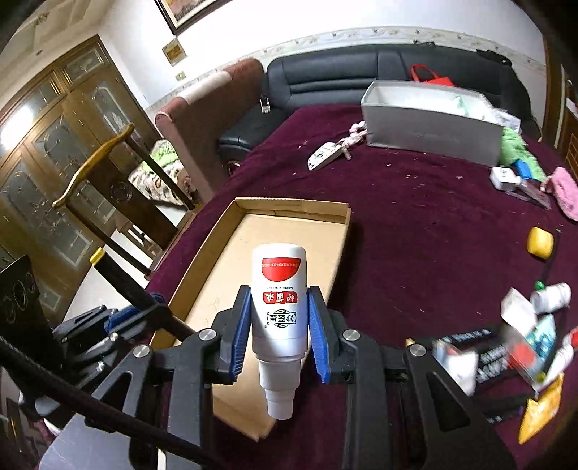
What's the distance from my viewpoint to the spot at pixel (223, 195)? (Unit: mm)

roughly 428 mm

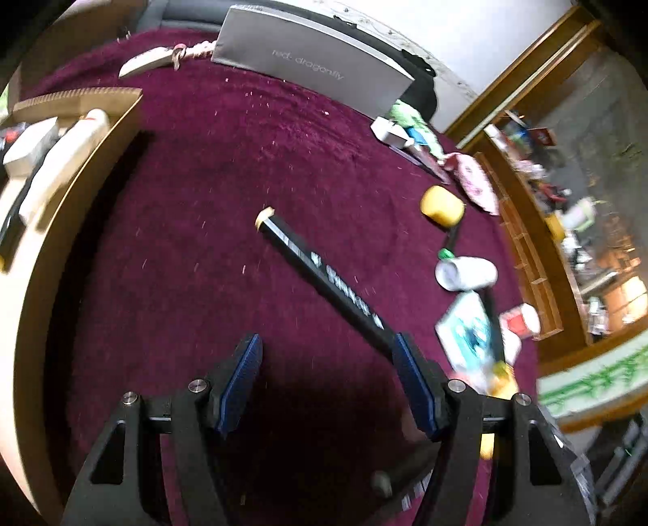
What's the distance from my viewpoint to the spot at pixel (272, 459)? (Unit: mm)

roughly 97 mm

